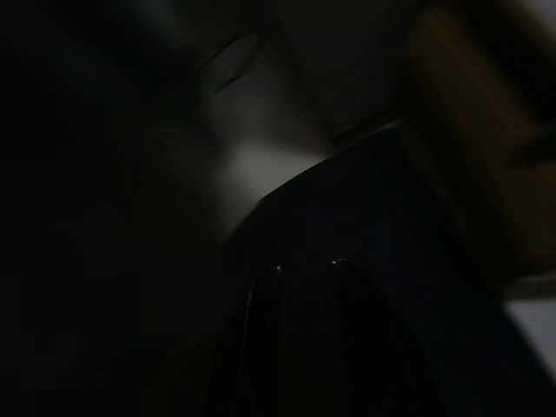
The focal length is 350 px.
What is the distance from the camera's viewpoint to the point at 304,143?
0.831 m

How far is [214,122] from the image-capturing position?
2.735ft

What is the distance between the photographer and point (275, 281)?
0.323 ft

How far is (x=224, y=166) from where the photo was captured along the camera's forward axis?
28.53 inches
